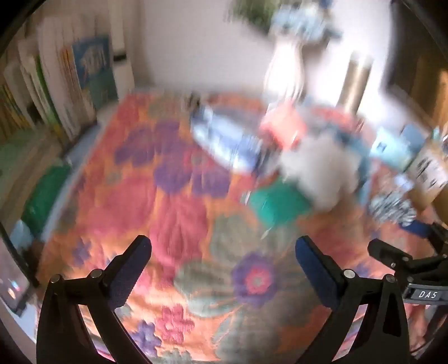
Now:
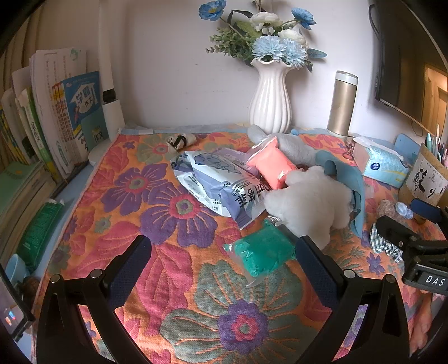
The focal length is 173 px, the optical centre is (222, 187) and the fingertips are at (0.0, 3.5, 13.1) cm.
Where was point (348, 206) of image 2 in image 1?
[355, 175]
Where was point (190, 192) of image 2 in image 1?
[204, 147]
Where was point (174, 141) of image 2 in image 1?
[187, 101]
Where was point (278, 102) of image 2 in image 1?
[292, 71]
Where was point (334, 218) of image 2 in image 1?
[342, 183]
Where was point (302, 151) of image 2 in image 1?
[313, 121]
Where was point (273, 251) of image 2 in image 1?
[285, 207]
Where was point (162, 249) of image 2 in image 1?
[176, 201]
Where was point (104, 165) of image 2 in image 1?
[113, 123]
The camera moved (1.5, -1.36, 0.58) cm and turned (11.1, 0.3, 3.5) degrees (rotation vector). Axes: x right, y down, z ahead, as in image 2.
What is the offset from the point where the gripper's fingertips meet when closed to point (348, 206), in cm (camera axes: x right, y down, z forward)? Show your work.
Same point in image 1: (355, 175)
Lens distortion: too large to triangulate
Depth by eye ≈ 14.1 cm
Right of the camera ≈ 12.9 cm
Down from the camera ≈ 2.0 cm
Offset = (right, down, depth) − fingertips = (12.9, 2.0, 14.1) − (0.0, 3.5, 13.1) = (12.9, -1.5, 1.0) cm
Would the fingertips close on that exact spot? no
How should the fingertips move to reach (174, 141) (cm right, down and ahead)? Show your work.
Same point in image 1: (187, 101)
Lens distortion: too large to triangulate
Depth by eye ≈ 28.3 cm
Right of the camera ≈ -8.2 cm
Down from the camera ≈ -7.9 cm
Offset = (right, down, depth) − fingertips = (-8.2, -7.9, 28.3) − (0.0, 3.5, 13.1) = (-8.2, -11.4, 15.2) cm
Would the fingertips close on that exact spot? no
